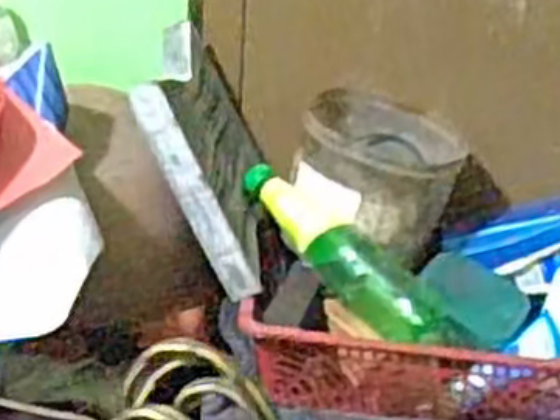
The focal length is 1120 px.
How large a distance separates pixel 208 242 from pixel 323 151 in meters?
0.127

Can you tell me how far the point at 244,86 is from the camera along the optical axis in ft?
3.500

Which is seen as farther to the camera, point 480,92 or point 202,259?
point 480,92

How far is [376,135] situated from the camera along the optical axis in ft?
3.515

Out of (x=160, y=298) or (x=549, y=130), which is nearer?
(x=160, y=298)

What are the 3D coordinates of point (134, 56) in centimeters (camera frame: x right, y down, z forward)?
(-13.6, -14.4, 104.1)

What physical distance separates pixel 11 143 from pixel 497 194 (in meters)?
0.467

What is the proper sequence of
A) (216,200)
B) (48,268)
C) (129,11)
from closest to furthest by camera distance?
(48,268) < (216,200) < (129,11)

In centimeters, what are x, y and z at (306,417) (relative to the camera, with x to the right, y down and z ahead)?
(2.1, 17.0, 91.8)

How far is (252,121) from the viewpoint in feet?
3.535

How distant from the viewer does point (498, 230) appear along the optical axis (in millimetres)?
1057

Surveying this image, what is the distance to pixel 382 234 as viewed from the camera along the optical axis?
3.217 ft

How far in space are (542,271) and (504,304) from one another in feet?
0.143

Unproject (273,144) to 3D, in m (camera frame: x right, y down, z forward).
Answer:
(-0.006, -0.063, 1.079)

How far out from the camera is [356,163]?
955 millimetres

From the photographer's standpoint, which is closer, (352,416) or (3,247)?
(3,247)

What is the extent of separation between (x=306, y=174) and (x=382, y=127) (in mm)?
101

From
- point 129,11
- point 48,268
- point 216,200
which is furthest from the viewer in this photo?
point 129,11

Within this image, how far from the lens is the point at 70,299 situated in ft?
2.653

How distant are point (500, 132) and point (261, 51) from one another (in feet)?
0.769

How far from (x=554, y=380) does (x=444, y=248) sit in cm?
20.1

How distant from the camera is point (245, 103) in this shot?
106.8 centimetres

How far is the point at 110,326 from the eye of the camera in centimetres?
90.4
